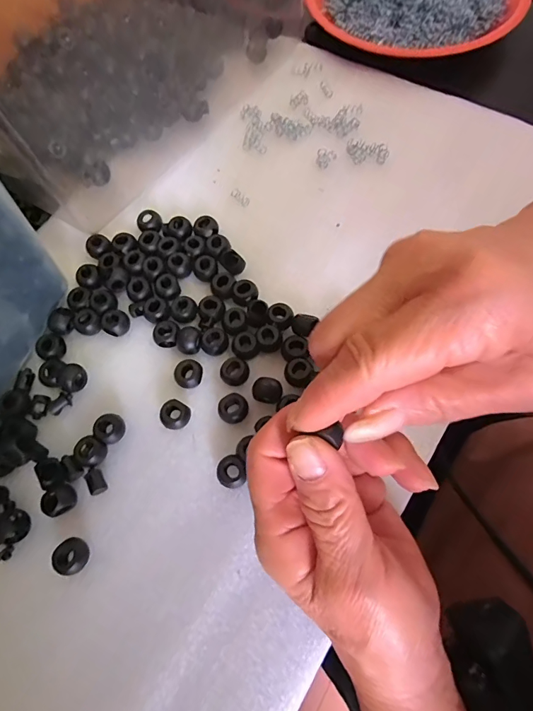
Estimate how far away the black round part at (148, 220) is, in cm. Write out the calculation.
Opposite edges: (136, 220), (162, 220)
Physical span ~ 2.1 cm
Span in the image = 162 - 136 = 26 px
Focal length ~ 400 px
Depth = focal length * physical span / span in the image = 400 * 2.1 / 26 = 32.3 cm
